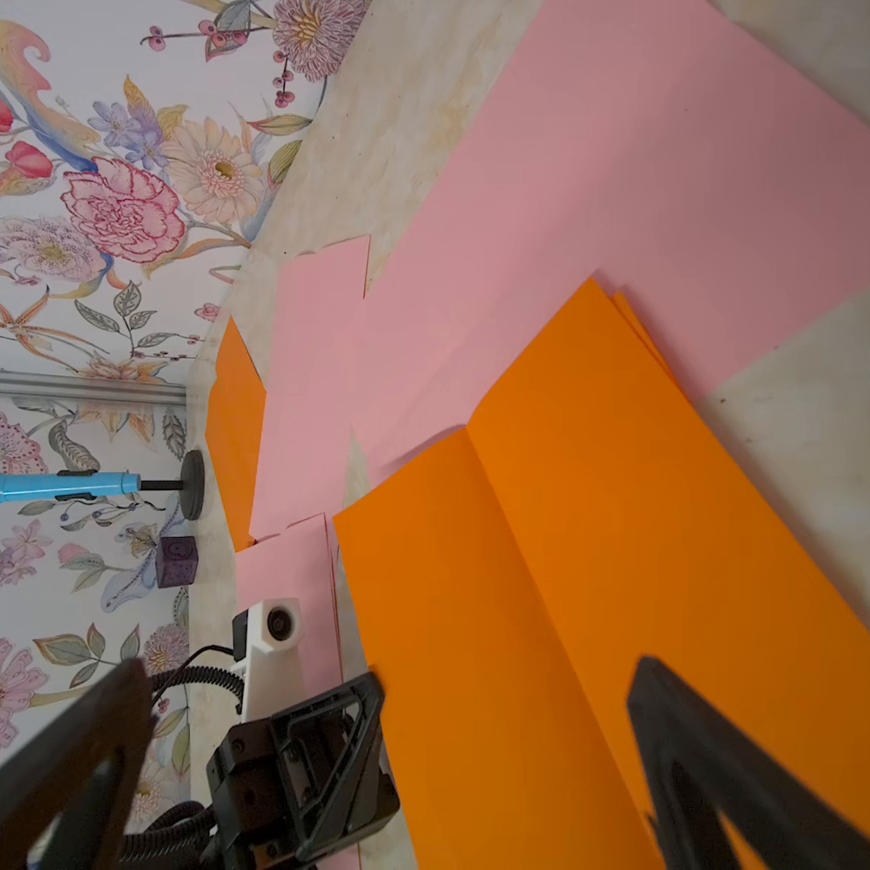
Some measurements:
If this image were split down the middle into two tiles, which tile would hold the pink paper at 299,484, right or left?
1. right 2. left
2.
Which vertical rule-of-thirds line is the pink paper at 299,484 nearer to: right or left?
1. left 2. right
1.
